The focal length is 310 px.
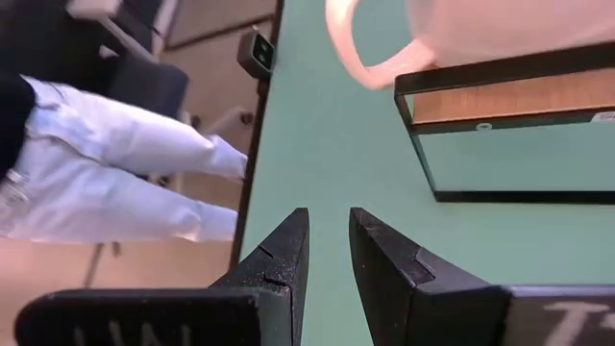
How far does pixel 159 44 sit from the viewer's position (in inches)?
87.71

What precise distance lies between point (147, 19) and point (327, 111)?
2.352 m

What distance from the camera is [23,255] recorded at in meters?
1.957

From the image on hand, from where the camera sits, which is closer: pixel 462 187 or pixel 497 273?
pixel 497 273

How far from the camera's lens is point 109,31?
1.213m

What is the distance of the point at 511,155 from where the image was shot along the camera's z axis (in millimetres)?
282

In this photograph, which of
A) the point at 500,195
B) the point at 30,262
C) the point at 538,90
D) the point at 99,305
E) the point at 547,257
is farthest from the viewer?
the point at 30,262

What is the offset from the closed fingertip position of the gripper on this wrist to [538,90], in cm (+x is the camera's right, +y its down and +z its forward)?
(9.8, -5.7, 3.4)

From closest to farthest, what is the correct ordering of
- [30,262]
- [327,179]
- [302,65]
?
[327,179] → [302,65] → [30,262]

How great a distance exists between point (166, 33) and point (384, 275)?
107.99 inches

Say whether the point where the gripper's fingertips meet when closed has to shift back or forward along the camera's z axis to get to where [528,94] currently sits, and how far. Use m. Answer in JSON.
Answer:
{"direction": "forward", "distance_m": 0.036}

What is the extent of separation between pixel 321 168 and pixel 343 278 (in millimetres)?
116

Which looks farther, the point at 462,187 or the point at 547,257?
the point at 462,187

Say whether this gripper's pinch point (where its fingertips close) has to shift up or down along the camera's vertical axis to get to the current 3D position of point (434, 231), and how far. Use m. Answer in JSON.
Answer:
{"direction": "down", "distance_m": 0.032}

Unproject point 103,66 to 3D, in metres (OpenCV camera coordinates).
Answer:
(-0.784, -0.412, 1.200)

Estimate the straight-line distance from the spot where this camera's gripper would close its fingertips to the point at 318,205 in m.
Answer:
0.221

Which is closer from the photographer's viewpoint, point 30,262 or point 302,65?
point 302,65

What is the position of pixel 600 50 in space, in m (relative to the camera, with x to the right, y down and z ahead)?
(0.124, -0.051, 0.129)

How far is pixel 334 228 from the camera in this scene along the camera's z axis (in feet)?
1.027

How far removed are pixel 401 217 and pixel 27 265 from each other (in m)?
2.501

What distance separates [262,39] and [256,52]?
0.024 metres

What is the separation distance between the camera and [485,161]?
290 millimetres

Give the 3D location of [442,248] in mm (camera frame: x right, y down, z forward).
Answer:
(116, 64, 263)

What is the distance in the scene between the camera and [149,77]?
47.82 inches

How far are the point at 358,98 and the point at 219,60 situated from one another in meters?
1.764

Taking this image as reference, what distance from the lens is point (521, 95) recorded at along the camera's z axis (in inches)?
5.79

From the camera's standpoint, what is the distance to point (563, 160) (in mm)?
262
